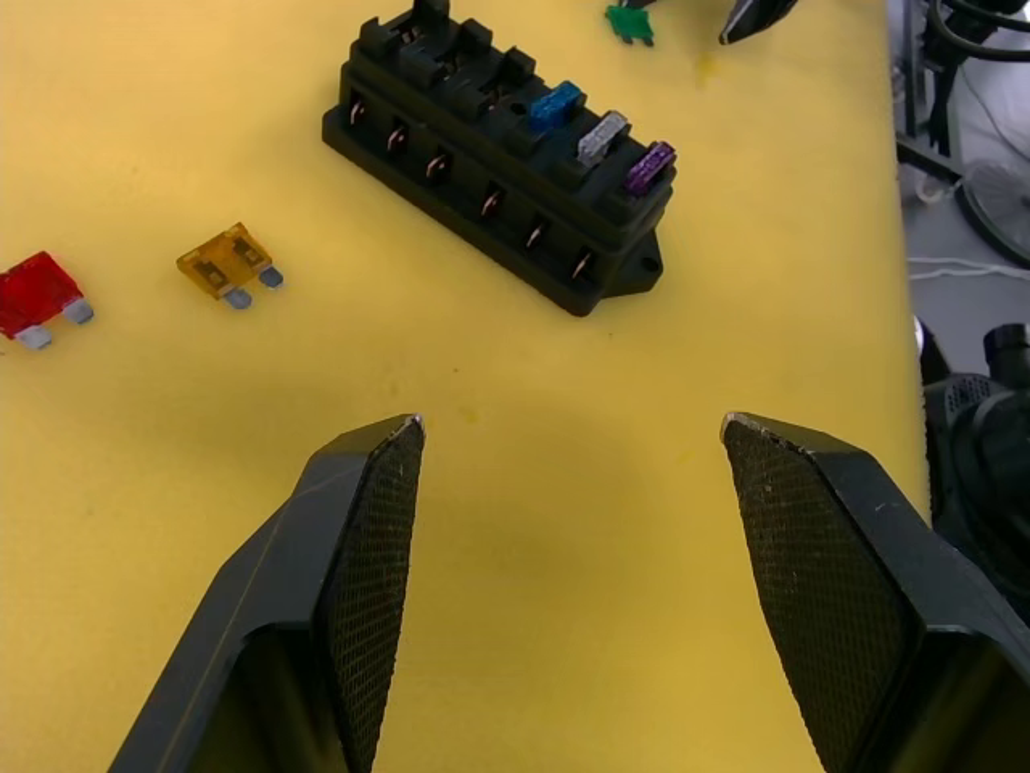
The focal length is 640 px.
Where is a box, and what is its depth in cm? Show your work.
Location: (493, 163)
Opposite edges: (349, 52), (660, 256)
Apparent size = √((660 − 349)² + (256 − 52)²) = 372 px
True size ≈ 10.2 cm
Distance = focal length × true size / apparent size = 640 × 10.2 / 372 = 17.5 cm
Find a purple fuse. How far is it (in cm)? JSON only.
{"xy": [647, 166], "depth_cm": 15.9}
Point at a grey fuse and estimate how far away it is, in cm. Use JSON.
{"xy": [602, 139], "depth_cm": 16.1}
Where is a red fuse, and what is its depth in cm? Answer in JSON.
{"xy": [39, 297], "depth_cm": 13.9}
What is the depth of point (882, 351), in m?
0.205
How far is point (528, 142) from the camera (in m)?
0.160
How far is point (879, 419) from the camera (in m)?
0.191
